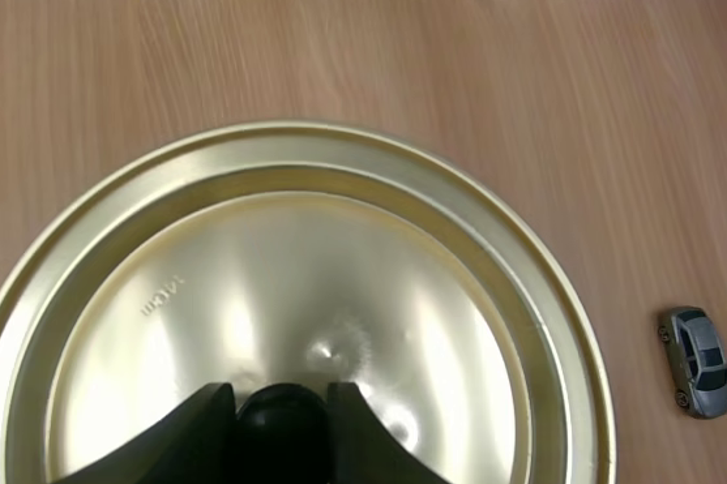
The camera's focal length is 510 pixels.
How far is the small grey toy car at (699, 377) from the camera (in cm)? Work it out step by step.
Real size ≈ 6.7 cm
Endpoints: (681, 306), (710, 417)
Apparent size = √((710 − 681)² + (417 − 306)²) = 115 px
Depth = focal length × real size / apparent size = 510 × 6.7 / 115 = 29.7 cm
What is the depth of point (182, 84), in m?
0.298
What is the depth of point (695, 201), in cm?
34.7
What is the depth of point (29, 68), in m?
0.284
